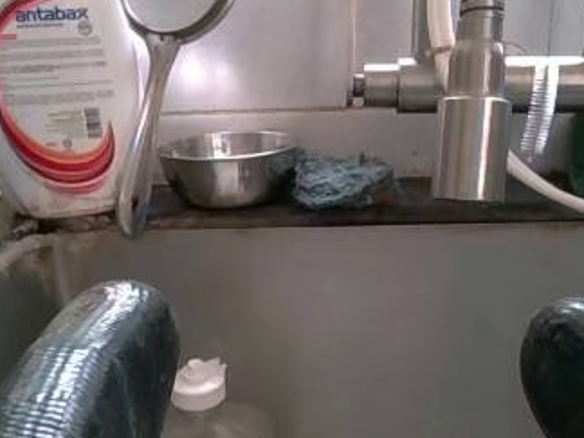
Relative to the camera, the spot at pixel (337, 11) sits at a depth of 0.44 m.
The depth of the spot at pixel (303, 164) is 0.43 m.
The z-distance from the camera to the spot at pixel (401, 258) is 0.41 m.
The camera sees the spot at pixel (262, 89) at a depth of 0.45 m.
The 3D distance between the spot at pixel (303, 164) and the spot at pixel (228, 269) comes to 0.08 m.
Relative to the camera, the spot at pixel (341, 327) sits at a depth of 0.43 m.
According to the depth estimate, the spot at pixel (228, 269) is 0.42 m from the camera.
